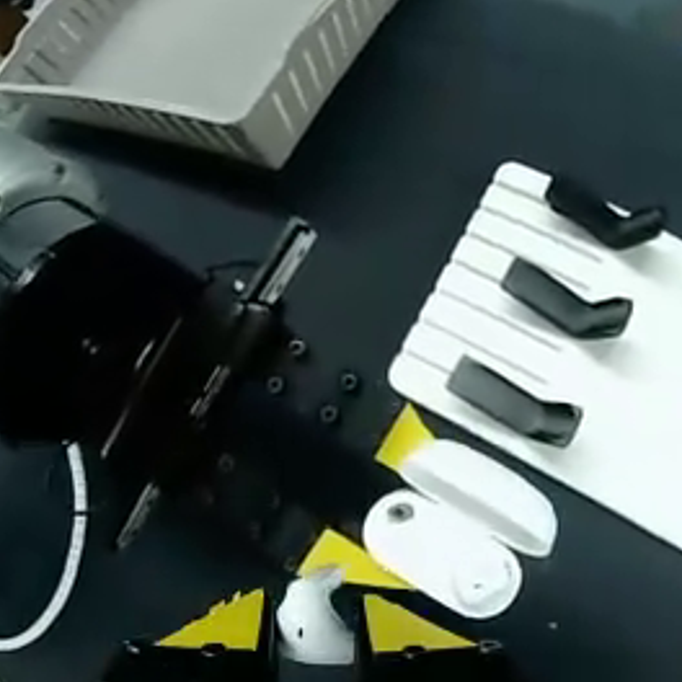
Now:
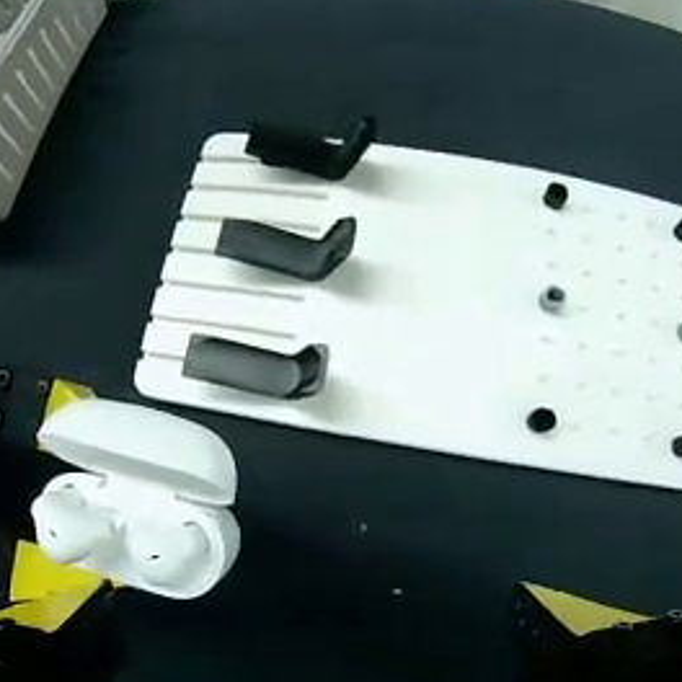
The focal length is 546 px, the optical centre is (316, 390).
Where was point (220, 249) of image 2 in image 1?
[506, 283]
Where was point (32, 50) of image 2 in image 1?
[337, 15]
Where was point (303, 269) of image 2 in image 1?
[570, 326]
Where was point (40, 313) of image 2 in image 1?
[300, 275]
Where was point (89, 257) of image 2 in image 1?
[362, 237]
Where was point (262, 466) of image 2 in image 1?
hidden
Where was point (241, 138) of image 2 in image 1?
[541, 178]
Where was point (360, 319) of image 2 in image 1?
[605, 385]
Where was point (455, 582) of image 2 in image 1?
[601, 633]
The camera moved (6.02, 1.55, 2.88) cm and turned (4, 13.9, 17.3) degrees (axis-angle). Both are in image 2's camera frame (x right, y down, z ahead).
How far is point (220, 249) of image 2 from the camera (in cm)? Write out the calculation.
Same point in image 1: (506, 283)
Lens distortion: too large to triangulate
Depth ≈ 25.3 cm
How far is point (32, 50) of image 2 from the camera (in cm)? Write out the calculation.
Same point in image 1: (337, 15)
Lens distortion: too large to triangulate
Depth ≈ 28.4 cm
